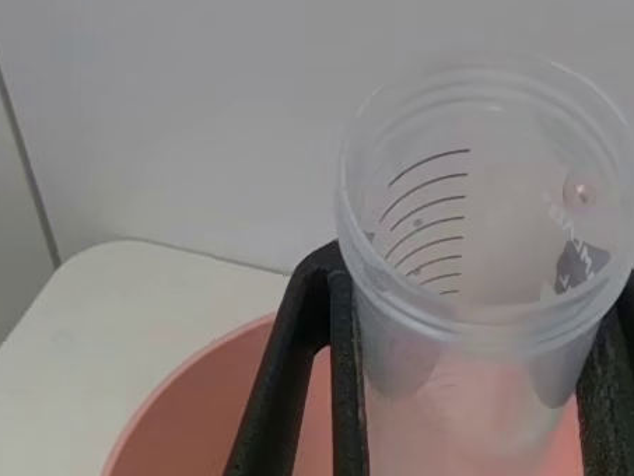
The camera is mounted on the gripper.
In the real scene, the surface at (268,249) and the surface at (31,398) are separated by 11cm, point to point.
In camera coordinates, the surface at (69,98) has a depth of 35cm.
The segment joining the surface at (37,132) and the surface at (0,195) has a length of 5cm.
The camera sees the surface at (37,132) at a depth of 37cm.
